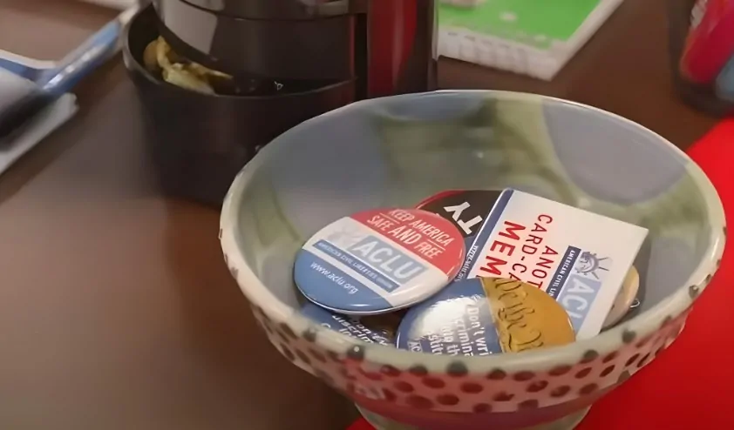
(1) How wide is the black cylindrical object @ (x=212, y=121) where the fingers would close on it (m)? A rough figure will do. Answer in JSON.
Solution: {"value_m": 0.08}
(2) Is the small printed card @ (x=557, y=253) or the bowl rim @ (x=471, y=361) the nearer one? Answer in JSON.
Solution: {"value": "bowl rim"}
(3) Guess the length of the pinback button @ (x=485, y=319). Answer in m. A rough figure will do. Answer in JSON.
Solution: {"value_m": 0.05}
